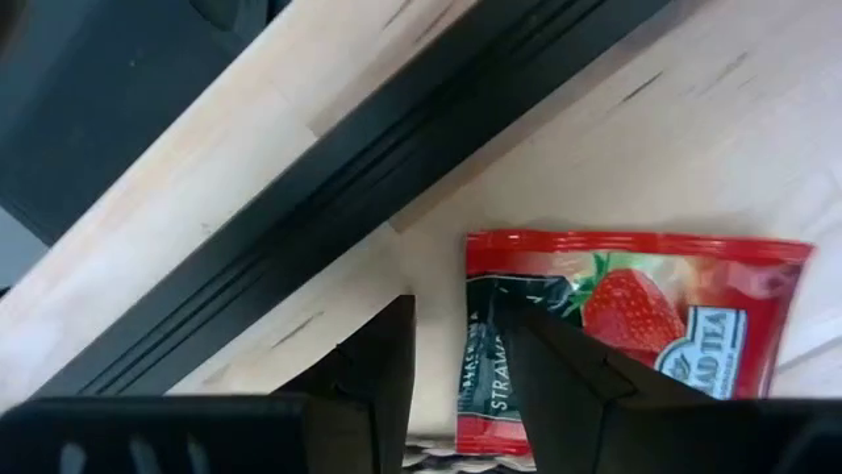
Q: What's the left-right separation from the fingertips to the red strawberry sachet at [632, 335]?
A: 3.6 cm to the right.
